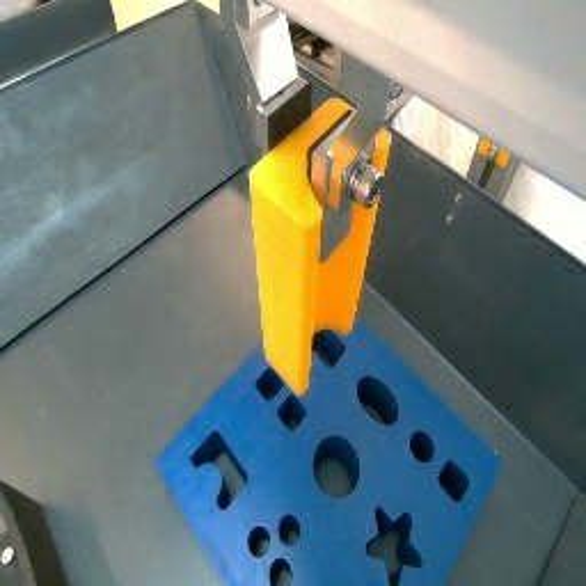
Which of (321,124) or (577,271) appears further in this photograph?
(577,271)

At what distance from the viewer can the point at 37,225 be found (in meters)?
0.469

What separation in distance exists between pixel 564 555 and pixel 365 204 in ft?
1.184

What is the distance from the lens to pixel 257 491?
0.318 meters

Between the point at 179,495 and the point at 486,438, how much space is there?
32.1 cm

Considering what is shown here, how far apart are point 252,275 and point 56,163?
29.0 centimetres

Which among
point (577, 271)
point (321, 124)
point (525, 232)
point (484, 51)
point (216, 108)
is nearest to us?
point (484, 51)

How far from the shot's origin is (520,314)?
35.1cm

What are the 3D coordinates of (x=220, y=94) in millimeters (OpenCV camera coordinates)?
(-108, -244, 584)

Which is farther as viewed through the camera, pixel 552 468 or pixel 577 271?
pixel 552 468

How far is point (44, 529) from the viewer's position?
34.0 centimetres

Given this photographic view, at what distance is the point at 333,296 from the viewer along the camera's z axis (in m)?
0.189

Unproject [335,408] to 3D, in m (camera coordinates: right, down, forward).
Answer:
(0.048, 0.086, 0.352)

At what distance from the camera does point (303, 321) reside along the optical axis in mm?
150

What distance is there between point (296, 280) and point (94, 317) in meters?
0.418

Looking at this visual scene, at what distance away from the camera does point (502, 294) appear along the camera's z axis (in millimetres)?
358

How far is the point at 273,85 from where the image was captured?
12.4 centimetres

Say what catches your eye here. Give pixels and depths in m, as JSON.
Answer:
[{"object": "block", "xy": [298, 266], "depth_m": 0.129}]
